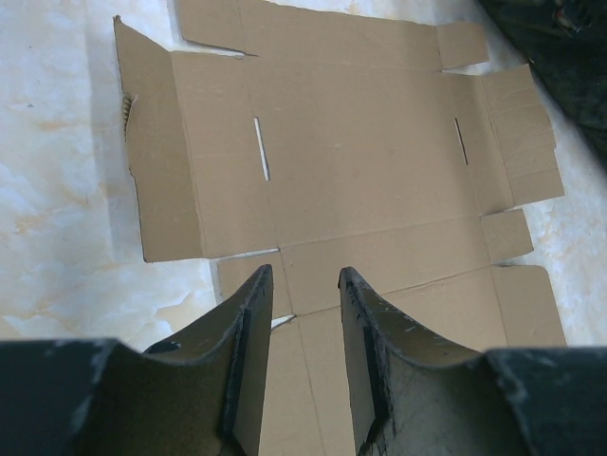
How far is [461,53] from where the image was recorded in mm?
475

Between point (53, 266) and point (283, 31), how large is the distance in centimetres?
28.8

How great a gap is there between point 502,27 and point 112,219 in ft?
1.815

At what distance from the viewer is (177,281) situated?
11.14 inches

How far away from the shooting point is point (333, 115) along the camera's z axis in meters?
0.372

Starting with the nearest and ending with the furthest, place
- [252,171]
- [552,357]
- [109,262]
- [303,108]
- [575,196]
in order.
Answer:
[552,357] → [109,262] → [252,171] → [303,108] → [575,196]

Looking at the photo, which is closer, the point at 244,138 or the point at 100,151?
the point at 100,151

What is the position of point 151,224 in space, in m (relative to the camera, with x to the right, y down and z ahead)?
(-0.120, -0.003, 0.282)

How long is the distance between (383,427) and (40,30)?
13.65 inches

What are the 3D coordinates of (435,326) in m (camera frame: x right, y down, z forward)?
(0.132, 0.101, 0.381)

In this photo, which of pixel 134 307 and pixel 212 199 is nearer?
pixel 134 307

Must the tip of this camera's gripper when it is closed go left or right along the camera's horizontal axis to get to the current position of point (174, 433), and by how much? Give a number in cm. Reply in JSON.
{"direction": "left", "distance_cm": 1.9}

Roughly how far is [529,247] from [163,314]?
1.429ft

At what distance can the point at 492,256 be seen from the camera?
435mm

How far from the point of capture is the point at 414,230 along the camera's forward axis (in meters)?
0.391

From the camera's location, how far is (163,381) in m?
0.045

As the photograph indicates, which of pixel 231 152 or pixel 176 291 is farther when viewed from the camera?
pixel 231 152

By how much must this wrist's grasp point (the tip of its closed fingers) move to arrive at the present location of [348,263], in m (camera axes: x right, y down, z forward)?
(0.037, 0.014, 0.200)

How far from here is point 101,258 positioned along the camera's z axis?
26.3 centimetres

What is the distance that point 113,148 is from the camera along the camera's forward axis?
10.99 inches

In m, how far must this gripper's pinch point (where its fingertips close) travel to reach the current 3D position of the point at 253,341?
0.057

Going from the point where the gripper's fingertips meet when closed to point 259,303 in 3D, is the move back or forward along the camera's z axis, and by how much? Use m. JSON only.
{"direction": "back", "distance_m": 0.040}

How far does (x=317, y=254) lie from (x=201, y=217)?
0.351ft

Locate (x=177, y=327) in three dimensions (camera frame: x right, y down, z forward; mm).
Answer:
(-98, 74, 278)

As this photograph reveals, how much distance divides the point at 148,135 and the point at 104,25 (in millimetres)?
95

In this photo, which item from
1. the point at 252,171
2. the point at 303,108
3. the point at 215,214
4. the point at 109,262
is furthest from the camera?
the point at 303,108

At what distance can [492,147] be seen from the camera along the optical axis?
47.0 centimetres
